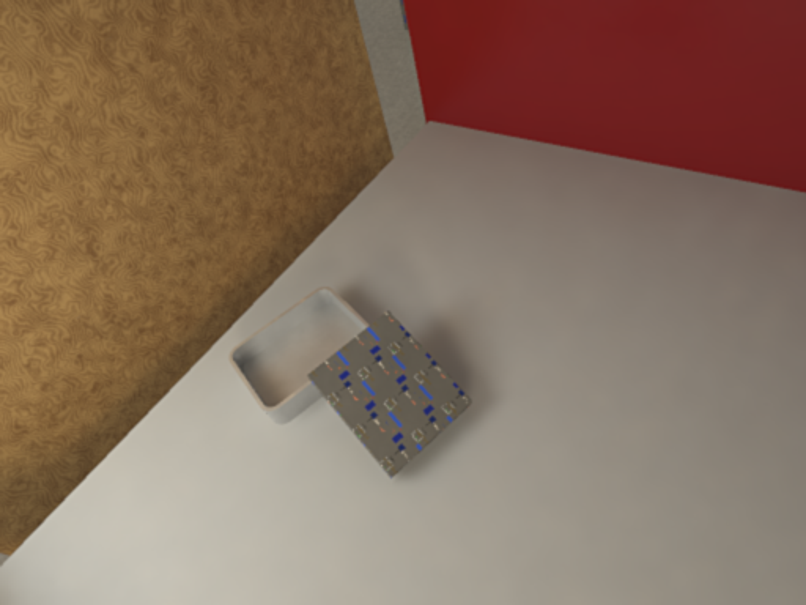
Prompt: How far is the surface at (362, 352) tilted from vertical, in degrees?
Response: 68°

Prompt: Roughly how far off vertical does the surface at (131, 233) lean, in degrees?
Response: 0°

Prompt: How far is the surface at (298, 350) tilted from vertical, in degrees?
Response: 90°

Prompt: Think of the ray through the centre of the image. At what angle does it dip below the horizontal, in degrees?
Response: 49°

